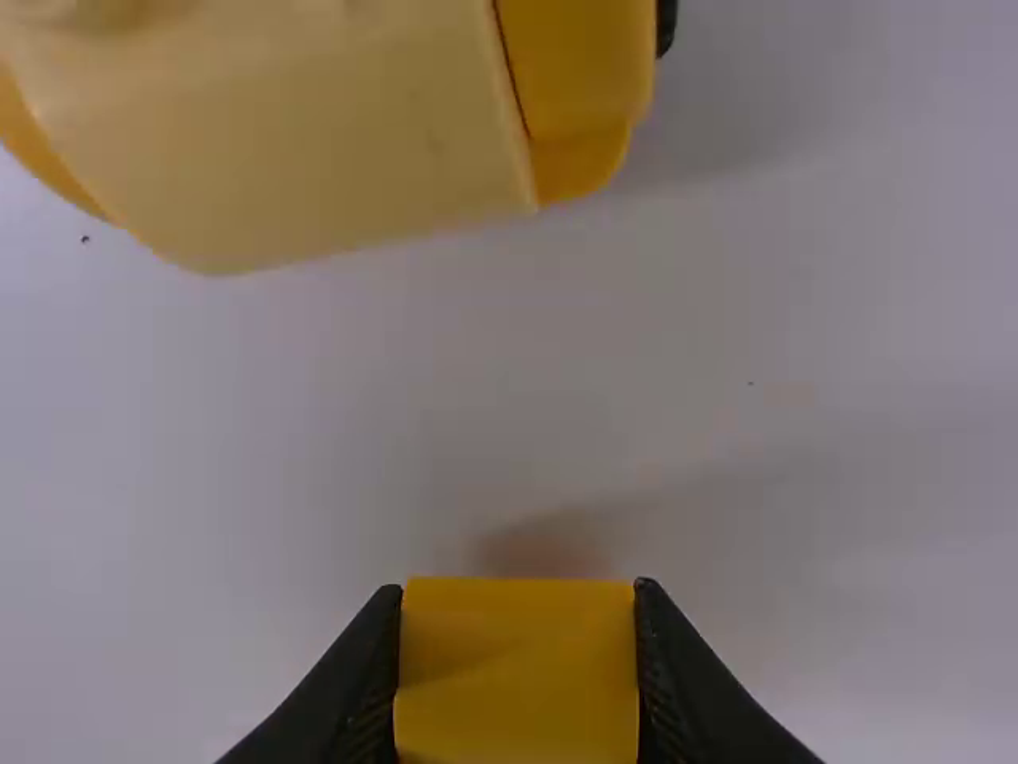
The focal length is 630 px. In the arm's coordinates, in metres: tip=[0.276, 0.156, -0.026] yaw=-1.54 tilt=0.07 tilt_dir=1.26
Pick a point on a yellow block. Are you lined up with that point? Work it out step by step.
Yellow block: at (517, 677)
Going straight down, the gripper lands at: (515, 618)
Error right in the image ≈ 0.001 m
Error up in the image ≈ 0.002 m
Image right, in the arm's axes = (cos(yaw), sin(yaw)) = (cos(-1.54), sin(-1.54)) = (0.031, -1.000)
Image up, in the arm's axes = (-sin(yaw), cos(yaw)) = (1.000, 0.031)
Move = error right × image right + error up × image up = 0.001 × (0.031, -1.000) + 0.002 × (1.000, 0.031) = (0.002, -0.001) m
Goal = tip + move = (0.276, 0.156) + (0.002, -0.001) = (0.278, 0.155) m
Length of the move = √(0.002² + (-0.001)²) = 0.002 m
Lined up (within 0.02 m)? 0.002 < 0.02, so yes
